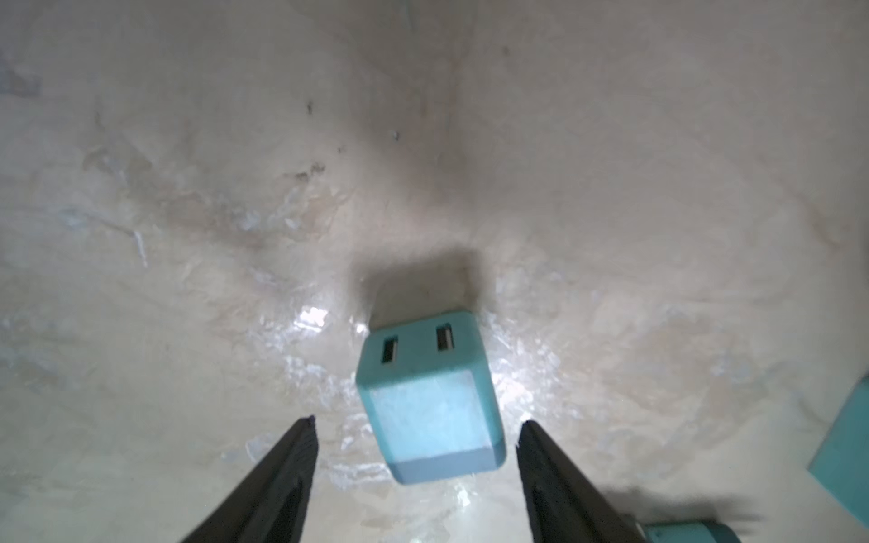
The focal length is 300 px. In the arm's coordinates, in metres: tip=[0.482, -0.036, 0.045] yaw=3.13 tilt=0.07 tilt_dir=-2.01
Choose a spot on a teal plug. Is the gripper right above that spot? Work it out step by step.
Teal plug: pixel (423, 378)
Spot straight below the gripper: (424, 437)
Gap right in the picture ~ 0.000 m
Gap up in the picture ~ 0.022 m
Picture right, in the arm's axes = (cos(yaw), sin(yaw)) = (cos(3.13), sin(3.13)) = (-1.000, 0.012)
Picture up, in the arm's axes = (-sin(yaw), cos(yaw)) = (-0.012, -1.000)
Move = gap right * picture right + gap up * picture up = 0.000 * (-1.000, 0.012) + 0.022 * (-0.012, -1.000) = (0.000, -0.022) m
New position = tip + move = (0.482, -0.036) + (0.000, -0.022) = (0.482, -0.058) m
Distance to move = sqrt(0.000**2 + (-0.022)**2) = 0.022 m
Lined up (within 0.02 m)? 0.022 >= 0.02, so no
